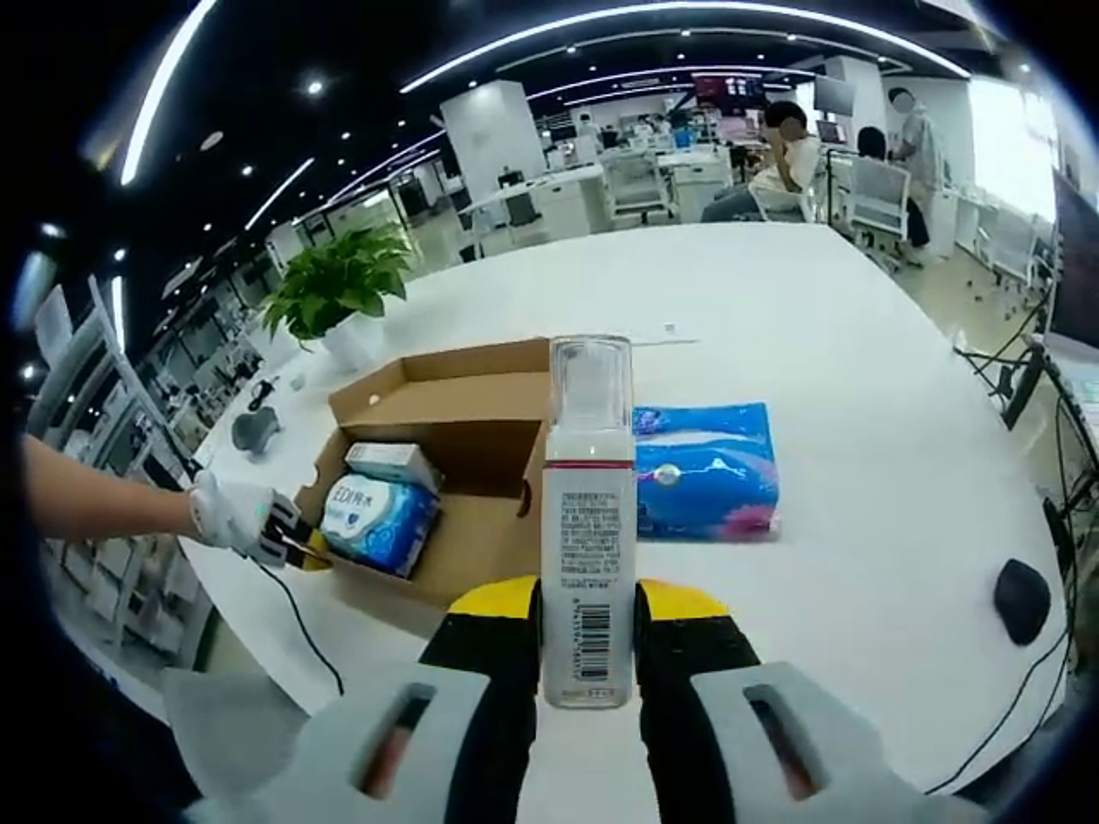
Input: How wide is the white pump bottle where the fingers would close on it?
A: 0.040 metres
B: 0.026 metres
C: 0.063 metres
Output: B
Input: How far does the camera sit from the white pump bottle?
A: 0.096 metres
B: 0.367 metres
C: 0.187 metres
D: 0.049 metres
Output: A
